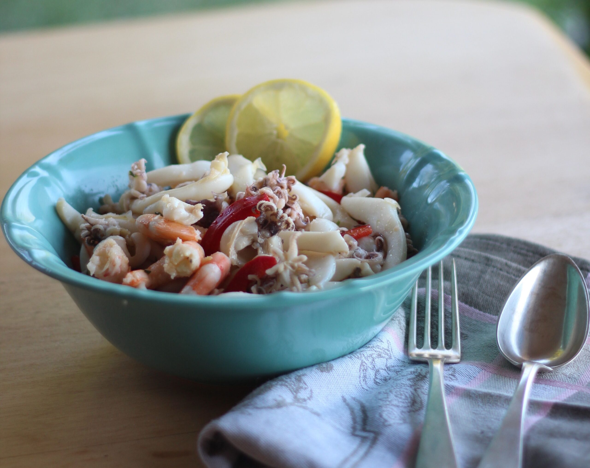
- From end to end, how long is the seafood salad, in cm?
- ~13.6 cm
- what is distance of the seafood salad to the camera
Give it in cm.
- ~35.2 cm
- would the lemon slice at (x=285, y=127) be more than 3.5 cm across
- Yes
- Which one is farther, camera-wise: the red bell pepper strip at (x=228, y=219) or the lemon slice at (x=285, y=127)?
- The lemon slice
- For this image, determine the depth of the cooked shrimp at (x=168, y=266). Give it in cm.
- ~33.3 cm
